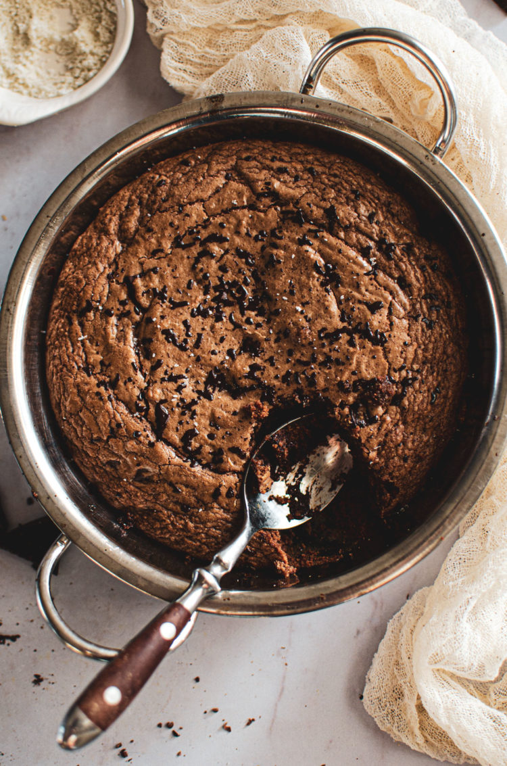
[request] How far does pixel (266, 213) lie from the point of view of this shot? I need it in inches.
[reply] 15.0 in
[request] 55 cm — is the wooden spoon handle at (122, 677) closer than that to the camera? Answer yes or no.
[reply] Yes
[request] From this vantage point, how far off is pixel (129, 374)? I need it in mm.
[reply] 377 mm
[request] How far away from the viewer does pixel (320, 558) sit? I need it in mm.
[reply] 405 mm
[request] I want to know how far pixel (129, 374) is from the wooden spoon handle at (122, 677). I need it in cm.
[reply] 15.4 cm
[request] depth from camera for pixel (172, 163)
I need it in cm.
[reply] 39.8 cm
